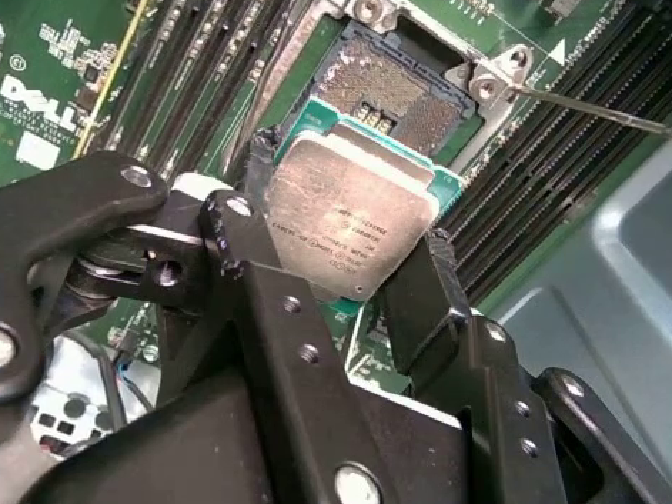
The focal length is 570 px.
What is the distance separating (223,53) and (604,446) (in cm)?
14.9

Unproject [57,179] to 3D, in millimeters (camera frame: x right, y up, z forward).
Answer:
(-47, 12, 92)

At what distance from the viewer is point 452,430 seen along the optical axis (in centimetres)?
9.5

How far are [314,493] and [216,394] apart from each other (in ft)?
0.068

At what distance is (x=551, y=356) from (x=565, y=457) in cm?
10.0

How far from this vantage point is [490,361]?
11.3 centimetres

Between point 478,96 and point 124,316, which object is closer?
point 478,96

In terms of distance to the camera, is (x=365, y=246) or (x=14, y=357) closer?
(x=14, y=357)

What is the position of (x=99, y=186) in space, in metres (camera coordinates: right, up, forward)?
(-0.041, 0.011, 0.096)

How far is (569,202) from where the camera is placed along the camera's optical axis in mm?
212

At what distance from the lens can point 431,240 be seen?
145 mm

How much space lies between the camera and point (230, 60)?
0.589 feet

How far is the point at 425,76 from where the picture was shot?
18.4 cm

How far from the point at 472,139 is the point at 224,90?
0.087 metres

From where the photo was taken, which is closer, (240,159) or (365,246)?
(365,246)

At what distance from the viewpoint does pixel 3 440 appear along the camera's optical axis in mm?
61

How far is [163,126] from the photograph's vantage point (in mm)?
189

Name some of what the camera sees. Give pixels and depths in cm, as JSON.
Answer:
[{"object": "cpu", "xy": [351, 210], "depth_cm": 13.7}, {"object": "thin locking lever", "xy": [617, 117], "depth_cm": 14.4}]
